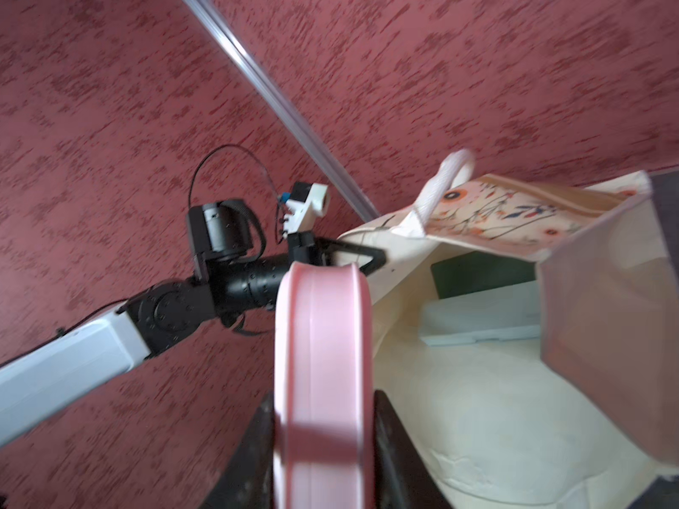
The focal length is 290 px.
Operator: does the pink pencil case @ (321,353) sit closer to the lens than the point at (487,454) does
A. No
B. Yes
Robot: B.
